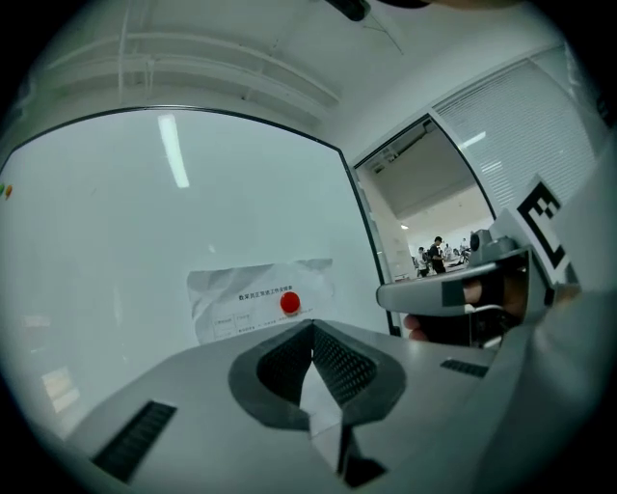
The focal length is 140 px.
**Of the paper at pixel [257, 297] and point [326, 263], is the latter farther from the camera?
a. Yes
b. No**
a. Yes

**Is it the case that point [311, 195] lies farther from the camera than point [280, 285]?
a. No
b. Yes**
b. Yes

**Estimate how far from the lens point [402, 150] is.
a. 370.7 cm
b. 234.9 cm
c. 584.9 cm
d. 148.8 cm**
b. 234.9 cm

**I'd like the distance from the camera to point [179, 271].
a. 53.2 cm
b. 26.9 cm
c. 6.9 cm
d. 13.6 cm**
d. 13.6 cm

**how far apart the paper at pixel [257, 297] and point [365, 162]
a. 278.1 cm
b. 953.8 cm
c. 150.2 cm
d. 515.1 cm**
c. 150.2 cm

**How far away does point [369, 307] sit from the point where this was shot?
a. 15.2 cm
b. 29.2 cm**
b. 29.2 cm

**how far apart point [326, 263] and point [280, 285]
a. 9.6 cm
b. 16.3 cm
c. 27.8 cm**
a. 9.6 cm

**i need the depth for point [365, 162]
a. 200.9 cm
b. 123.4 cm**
b. 123.4 cm

